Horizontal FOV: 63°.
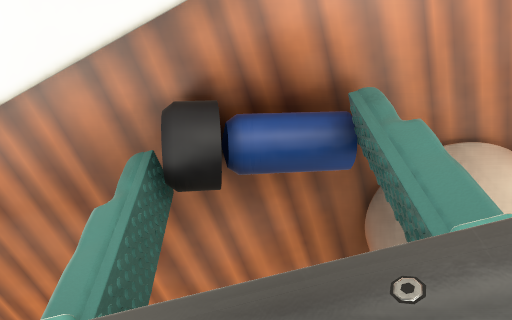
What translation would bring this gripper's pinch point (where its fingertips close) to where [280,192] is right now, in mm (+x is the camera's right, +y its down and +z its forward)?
(11, 20, 30)

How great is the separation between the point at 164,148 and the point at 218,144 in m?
0.017

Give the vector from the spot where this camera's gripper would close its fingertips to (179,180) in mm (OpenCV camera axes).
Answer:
(-25, 12, -15)

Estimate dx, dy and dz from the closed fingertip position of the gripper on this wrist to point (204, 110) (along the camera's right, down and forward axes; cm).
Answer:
(-1.7, -1.1, -1.4)

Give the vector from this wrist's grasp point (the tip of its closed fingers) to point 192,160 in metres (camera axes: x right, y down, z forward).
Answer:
(-0.020, 0.006, -0.018)

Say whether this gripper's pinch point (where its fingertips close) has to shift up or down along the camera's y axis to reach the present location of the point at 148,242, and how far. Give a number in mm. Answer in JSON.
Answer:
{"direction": "down", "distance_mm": 30}

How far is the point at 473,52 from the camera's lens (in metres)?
0.153

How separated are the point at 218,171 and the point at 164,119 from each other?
0.025 m

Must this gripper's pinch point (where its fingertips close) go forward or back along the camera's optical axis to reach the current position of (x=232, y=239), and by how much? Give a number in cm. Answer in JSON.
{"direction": "forward", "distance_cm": 4.3}

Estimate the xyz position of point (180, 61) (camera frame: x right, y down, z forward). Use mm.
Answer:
(-27, -36, 151)

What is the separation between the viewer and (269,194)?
18.3 cm

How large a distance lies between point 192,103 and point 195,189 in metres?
0.029

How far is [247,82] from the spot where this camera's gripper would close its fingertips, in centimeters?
2.4

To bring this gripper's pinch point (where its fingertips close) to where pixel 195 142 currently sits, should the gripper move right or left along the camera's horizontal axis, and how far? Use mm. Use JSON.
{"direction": "left", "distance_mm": 19}

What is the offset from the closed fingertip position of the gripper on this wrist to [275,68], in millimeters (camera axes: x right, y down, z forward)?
(7, -28, 1)

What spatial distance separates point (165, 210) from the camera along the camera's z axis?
146mm

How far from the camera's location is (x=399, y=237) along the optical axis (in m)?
0.152

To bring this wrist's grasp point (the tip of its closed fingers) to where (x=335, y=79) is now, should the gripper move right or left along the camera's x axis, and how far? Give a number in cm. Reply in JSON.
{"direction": "right", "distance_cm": 3.0}

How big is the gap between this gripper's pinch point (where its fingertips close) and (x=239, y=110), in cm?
1.7

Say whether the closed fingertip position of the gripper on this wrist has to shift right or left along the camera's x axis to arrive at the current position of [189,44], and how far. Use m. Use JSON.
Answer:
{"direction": "left", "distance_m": 0.023}
